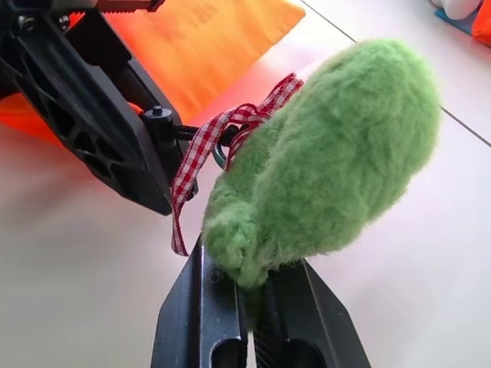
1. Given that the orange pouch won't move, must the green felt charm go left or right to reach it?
left
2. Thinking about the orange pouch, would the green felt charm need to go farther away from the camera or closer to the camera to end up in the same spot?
farther
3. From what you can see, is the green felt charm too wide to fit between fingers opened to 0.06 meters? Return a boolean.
False
